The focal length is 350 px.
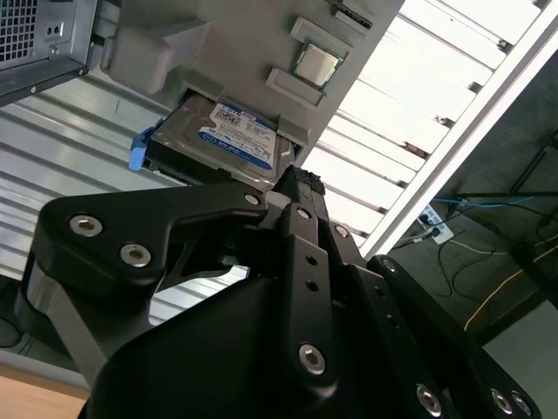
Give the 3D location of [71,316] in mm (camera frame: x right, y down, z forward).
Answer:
(-40, 21, 67)

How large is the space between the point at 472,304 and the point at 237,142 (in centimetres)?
174.2

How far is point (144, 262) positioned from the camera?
2.81 inches

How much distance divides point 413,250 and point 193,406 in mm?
1561

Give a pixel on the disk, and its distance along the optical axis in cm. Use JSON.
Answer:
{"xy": [231, 134], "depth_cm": 27.4}

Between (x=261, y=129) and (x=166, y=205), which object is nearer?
(x=166, y=205)

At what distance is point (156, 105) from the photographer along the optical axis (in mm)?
357

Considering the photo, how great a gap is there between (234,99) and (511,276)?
5.450 ft

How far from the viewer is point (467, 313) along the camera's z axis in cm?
166.6

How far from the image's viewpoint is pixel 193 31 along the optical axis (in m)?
0.276

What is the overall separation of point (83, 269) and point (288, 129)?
28.3 centimetres

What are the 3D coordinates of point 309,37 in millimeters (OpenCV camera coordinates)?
(29, -150, 304)

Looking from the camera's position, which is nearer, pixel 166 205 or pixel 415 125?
pixel 166 205

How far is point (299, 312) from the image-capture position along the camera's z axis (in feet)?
0.240

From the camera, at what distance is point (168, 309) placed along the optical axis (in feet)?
1.710

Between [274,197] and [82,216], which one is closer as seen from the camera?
[82,216]

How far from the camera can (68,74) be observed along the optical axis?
0.309 meters

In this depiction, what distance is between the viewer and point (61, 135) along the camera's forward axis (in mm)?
381
